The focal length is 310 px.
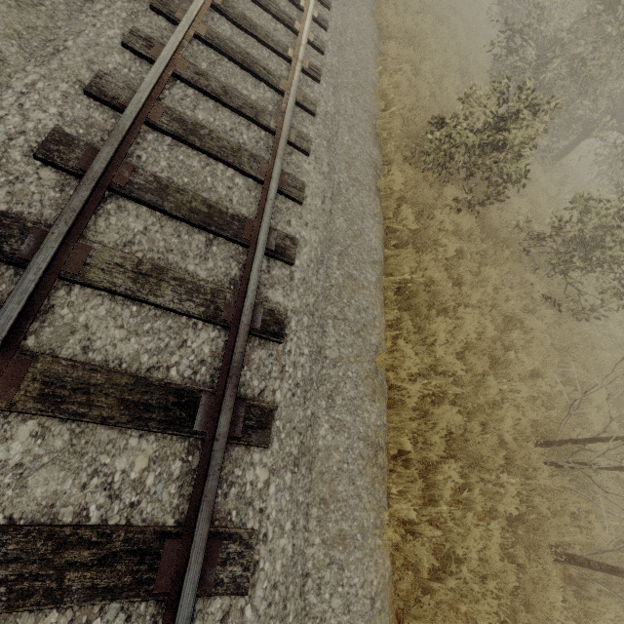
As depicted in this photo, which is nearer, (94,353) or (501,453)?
(94,353)

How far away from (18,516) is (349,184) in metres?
5.25

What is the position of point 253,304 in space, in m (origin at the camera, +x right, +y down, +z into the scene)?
(-0.55, -0.07, 2.97)

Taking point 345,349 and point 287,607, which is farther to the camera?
point 345,349

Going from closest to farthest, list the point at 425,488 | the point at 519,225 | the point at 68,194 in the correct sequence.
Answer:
the point at 68,194 < the point at 425,488 < the point at 519,225

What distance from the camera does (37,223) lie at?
245cm

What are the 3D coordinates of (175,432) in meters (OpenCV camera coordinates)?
(-1.06, 0.93, 2.41)

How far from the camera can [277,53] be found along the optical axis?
516 centimetres

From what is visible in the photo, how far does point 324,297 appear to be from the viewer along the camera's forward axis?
3949 millimetres

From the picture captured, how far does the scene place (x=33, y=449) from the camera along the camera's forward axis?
202 centimetres

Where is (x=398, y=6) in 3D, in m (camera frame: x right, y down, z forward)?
(2.97, -10.52, 10.73)

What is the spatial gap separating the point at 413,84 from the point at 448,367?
26.7 ft

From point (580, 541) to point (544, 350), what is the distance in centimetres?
348

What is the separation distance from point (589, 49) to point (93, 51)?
1166 cm

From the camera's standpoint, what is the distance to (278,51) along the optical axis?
5145 millimetres

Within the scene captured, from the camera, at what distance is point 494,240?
722 centimetres

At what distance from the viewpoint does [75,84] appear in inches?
122

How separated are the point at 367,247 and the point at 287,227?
59.0 inches

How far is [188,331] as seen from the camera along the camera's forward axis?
2797 millimetres

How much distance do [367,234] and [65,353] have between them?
4066 millimetres

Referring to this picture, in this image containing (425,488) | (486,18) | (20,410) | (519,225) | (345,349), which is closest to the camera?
(20,410)

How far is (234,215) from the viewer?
346cm

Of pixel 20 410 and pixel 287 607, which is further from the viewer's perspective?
pixel 287 607
